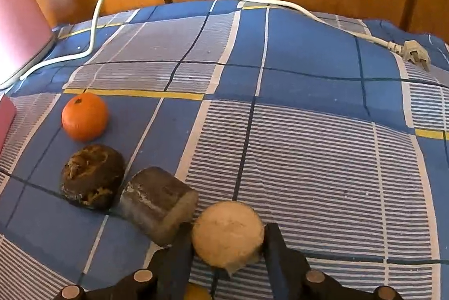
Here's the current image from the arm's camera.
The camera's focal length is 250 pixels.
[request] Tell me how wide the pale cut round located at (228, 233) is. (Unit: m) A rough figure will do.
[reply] 0.03
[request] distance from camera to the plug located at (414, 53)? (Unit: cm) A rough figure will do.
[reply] 20
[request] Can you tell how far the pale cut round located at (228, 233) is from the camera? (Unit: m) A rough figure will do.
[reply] 0.11
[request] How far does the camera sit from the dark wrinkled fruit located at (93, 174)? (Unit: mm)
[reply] 134
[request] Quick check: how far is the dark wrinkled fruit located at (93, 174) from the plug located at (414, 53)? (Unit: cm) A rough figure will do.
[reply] 32
